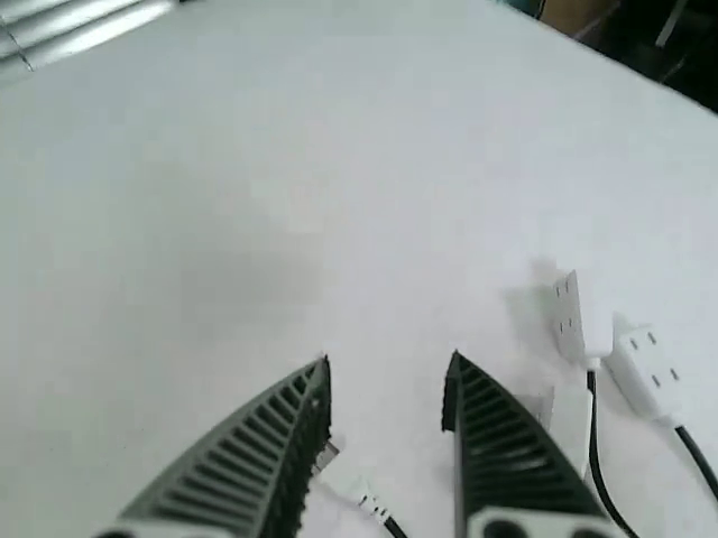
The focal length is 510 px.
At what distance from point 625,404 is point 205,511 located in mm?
253

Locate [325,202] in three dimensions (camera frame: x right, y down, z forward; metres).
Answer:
(-0.013, -0.038, 0.319)

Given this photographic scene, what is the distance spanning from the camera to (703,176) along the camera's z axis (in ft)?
1.125

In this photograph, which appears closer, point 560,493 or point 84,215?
point 560,493

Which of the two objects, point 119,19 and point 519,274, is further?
point 119,19

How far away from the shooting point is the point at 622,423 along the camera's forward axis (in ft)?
0.864

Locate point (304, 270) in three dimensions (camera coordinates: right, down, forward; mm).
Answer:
(-25, 5, 297)

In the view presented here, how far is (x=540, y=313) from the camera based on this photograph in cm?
29.7

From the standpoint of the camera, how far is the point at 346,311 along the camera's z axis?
28.8cm

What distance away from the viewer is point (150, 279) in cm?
28.7

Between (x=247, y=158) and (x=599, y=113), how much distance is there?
249 millimetres

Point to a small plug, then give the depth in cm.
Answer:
(359, 489), 24.4 cm

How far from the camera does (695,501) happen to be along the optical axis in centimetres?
25.2

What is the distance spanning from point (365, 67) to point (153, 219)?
190 millimetres

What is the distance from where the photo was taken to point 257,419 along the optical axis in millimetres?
101

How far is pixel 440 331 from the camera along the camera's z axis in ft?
0.940

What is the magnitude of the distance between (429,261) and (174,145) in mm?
184

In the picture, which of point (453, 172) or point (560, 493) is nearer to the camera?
point (560, 493)
